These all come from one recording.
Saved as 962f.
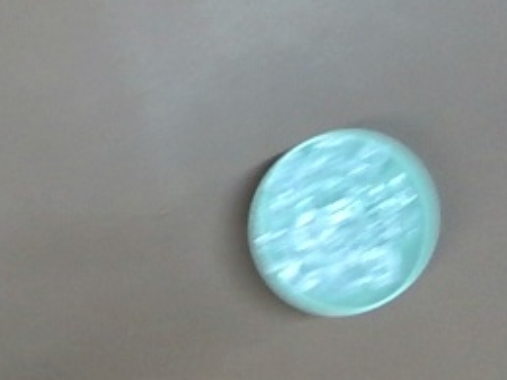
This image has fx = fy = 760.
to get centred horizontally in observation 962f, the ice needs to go left.
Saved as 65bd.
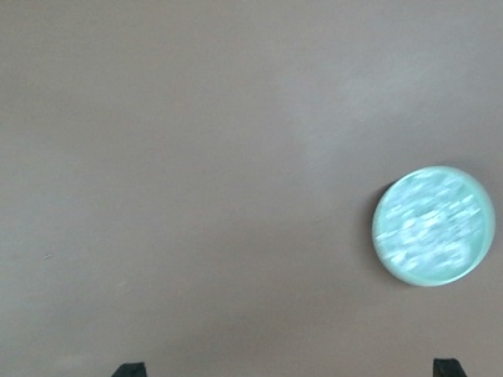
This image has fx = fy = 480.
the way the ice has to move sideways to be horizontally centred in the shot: left.
